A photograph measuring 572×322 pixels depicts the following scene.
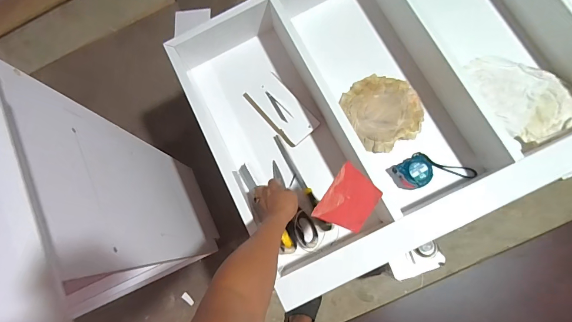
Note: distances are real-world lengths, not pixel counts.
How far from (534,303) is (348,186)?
1.10m

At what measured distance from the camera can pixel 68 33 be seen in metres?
1.59

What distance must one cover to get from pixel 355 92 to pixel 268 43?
26.2 centimetres

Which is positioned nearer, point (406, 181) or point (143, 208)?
point (143, 208)

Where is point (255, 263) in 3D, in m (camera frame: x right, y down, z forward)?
(-0.040, 0.132, 0.423)

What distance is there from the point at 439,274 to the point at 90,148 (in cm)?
117.7

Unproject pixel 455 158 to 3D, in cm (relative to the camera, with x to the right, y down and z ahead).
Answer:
(38.7, -0.4, 78.7)

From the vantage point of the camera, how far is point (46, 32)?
1.58 m

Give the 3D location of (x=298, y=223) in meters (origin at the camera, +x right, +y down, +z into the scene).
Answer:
(0.027, 0.143, 0.756)

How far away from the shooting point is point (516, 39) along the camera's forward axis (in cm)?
85.0

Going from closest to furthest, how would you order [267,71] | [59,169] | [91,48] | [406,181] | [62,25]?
[59,169] → [406,181] → [267,71] → [91,48] → [62,25]

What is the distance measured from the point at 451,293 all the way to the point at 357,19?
0.99 metres

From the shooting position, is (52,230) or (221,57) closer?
(52,230)

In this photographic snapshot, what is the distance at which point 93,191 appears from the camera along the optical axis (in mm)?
537

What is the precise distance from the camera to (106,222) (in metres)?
0.54

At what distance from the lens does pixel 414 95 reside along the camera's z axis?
2.689 ft

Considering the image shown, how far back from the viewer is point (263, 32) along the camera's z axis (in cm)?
86.7

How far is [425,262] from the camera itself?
1.03 m

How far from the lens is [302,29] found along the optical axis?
0.86 m

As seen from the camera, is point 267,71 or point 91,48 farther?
point 91,48

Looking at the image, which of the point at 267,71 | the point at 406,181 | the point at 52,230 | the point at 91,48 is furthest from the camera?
the point at 91,48

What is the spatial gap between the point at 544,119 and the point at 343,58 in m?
0.47

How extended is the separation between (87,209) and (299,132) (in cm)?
47.9
